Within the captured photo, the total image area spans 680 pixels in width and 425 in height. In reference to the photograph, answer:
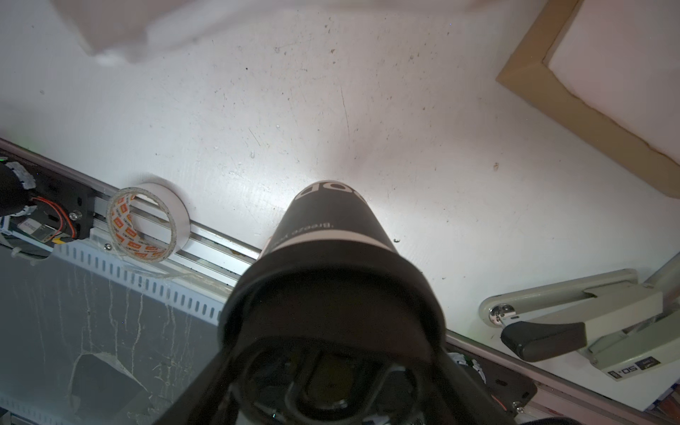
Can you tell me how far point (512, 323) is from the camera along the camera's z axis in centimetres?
24.9

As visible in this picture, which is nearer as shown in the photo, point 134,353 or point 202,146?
point 202,146

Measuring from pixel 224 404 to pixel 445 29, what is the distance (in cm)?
29.2

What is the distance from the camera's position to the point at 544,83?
184 mm

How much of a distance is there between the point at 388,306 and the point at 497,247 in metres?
0.26

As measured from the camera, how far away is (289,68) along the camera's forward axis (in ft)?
0.79

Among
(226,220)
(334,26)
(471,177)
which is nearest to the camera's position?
(334,26)

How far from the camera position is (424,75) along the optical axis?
0.752 ft

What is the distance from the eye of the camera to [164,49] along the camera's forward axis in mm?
250

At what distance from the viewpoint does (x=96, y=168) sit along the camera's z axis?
297mm

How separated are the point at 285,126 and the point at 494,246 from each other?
10.32 inches

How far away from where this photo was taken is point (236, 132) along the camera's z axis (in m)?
0.27

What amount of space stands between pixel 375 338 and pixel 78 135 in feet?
1.33

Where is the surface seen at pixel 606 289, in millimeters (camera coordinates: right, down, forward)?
(294, 76, 252)

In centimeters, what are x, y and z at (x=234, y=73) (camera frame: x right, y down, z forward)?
(-9.8, -13.5, 24.8)

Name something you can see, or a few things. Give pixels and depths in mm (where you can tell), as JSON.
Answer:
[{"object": "black cup", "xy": [330, 228]}, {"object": "grey stapler", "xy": [573, 317], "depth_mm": 234}]

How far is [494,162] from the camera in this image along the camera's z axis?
24.3cm

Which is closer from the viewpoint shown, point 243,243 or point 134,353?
point 243,243
